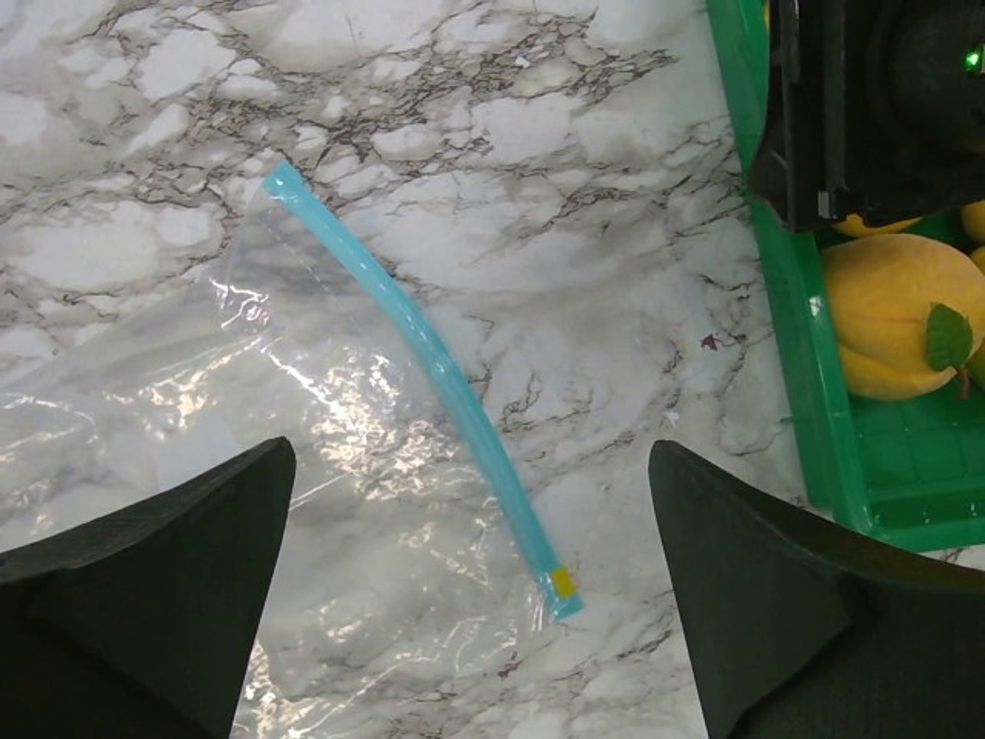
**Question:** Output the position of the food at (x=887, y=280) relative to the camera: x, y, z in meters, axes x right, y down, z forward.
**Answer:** (0.166, -0.041, 0.255)

